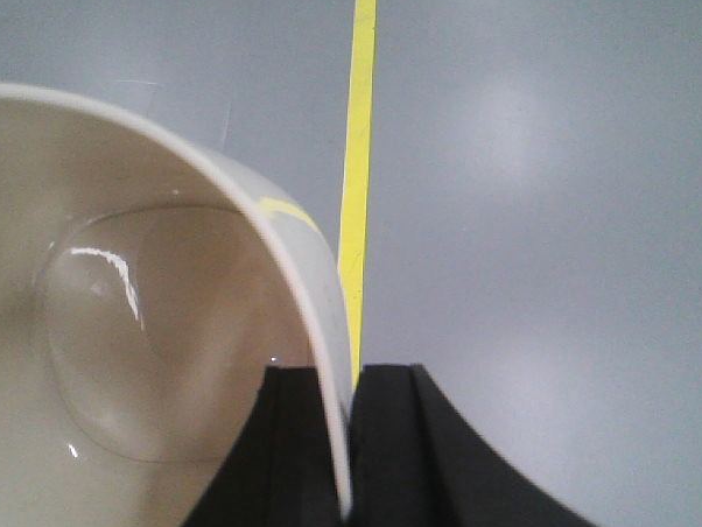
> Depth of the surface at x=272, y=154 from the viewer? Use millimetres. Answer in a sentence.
The surface at x=272, y=154 is at a depth of 1319 mm.
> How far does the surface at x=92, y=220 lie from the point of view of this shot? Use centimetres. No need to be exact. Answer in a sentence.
The surface at x=92, y=220 has a depth from the camera of 17 cm.
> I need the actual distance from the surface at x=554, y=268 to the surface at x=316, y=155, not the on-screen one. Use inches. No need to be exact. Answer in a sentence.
The surface at x=554, y=268 and the surface at x=316, y=155 sit about 22 in from each other.
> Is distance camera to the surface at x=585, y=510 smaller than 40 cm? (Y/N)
N
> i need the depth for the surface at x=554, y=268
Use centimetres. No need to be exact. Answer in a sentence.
The z-distance from the camera to the surface at x=554, y=268 is 117 cm.
